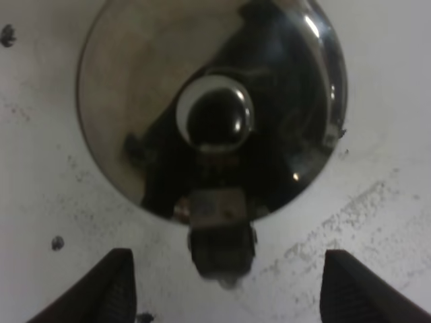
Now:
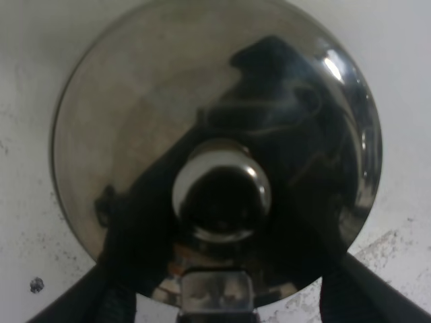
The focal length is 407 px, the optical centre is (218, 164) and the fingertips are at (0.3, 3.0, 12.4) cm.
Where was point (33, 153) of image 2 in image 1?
[52, 120]
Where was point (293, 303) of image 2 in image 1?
[291, 252]
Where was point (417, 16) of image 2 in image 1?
out of view
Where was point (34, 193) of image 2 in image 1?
[53, 157]
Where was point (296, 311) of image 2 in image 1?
[295, 259]
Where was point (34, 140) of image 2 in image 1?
[53, 108]
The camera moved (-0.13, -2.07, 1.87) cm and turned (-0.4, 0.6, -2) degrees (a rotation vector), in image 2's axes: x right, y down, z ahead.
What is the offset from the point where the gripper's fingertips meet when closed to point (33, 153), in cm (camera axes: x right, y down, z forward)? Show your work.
In image 1: (52, 120)
Lens distortion: small
With the camera's turn undone = (52, 120) rotated by (0.4, -0.6, 2) degrees = (49, 111)
Parallax in y = 111 - 153 = -42 px
Pixels from centre = 111 - 164 = -53 px
Depth = (focal length * move down - pixels from centre * move ahead) / parallax = (407 * (-2.07) - (-53) * 1.87) / (-42) = (-842.49 - (-99.11)) / (-42) = -743.38 / (-42) = 17.7 cm
Right of the camera = (x - centre x) * depth / focal length = (33 - 218) * 17.7 / 407 = -8.0 cm
Down from the camera = (y - centre y) * depth / focal length = (153 - 164) * 17.7 / 407 = -0.5 cm
Offset = (right, down, depth) - fingertips = (-8.0, -0.5, 17.7) - (0.3, 3.0, 12.4) = (-8.3, -3.5, 5.3) cm
If I closed now, would that point be between the fingertips? no
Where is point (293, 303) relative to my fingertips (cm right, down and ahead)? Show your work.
In image 1: (291, 252)
Lens distortion: small
With the camera's turn undone = (291, 252) rotated by (0.4, -0.6, 2) degrees = (283, 251)
Parallax in y = 251 - 303 = -52 px
Pixels from centre = 251 - 164 = 87 px
Depth = (focal length * move down - pixels from centre * move ahead) / parallax = (407 * (-2.07) - 87 * 1.87) / (-52) = (-842.49 - 162.69) / (-52) = -1005.18 / (-52) = 19.3 cm
Right of the camera = (x - centre x) * depth / focal length = (293 - 218) * 19.3 / 407 = 3.6 cm
Down from the camera = (y - centre y) * depth / focal length = (303 - 164) * 19.3 / 407 = 6.6 cm
Offset = (right, down, depth) - fingertips = (3.6, 6.6, 19.3) - (0.3, 3.0, 12.4) = (3.3, 3.6, 6.9) cm
If I closed now, would that point be between the fingertips? no
